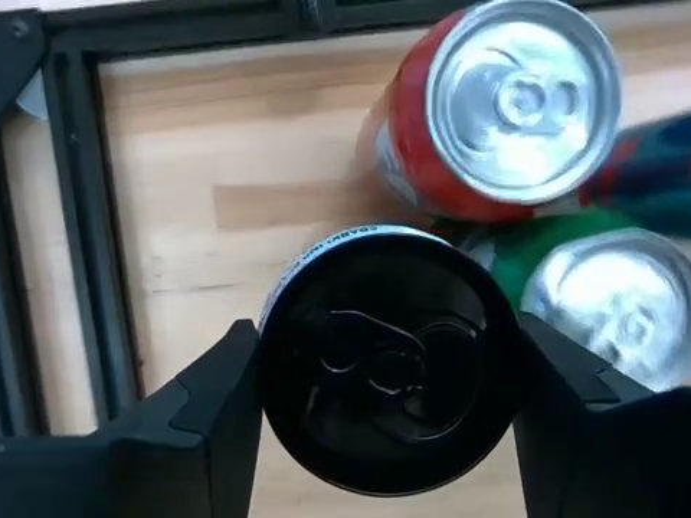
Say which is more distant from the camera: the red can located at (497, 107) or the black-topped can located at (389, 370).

The red can.

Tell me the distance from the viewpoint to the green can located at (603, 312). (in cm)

14.1 centimeters.

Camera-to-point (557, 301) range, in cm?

14.5 centimeters.

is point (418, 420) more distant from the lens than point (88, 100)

Nope.

